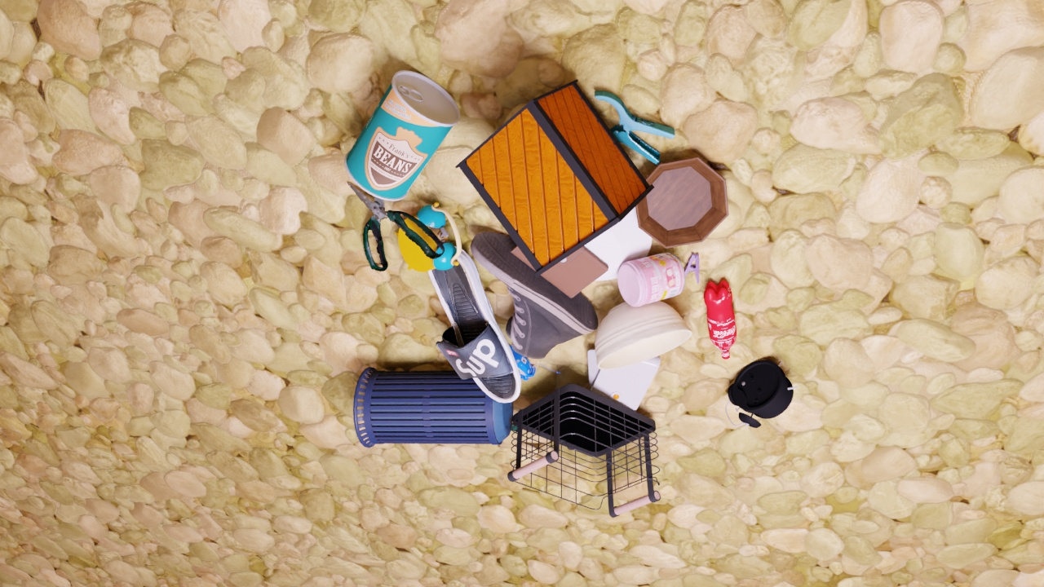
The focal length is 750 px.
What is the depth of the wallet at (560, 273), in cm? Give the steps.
Edge pixels: (516, 247), (577, 294)
Physical span ≈ 11.3 cm
Span in pixels = √((577 - 516)² + (294 - 247)²) = 77 px
Depth = focal length × physical span / span in pixels = 750 × 11.3 / 77 = 110.1 cm
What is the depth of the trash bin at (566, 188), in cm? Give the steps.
Edge pixels: (512, 116), (598, 235)
Physical span ≈ 18.8 cm
Span in pixels = √((598 - 512)² + (235 - 116)²) = 147 px
Depth = focal length × physical span / span in pixels = 750 × 18.8 / 147 = 95.9 cm
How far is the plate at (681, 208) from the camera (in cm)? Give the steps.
Edge pixels: (635, 209), (728, 209)
Physical span ≈ 12.8 cm
Span in pixels = 728 - 635 = 93 px
Depth = focal length × physical span / span in pixels = 750 × 12.8 / 93 = 103.2 cm
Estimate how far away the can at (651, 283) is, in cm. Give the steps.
Edge pixels: (618, 288), (684, 270)
Physical span ≈ 10.0 cm
Span in pixels = √((684 - 618)² + (288 - 270)²) = 68 px
Depth = focal length × physical span / span in pixels = 750 × 10.0 / 68 = 110.3 cm
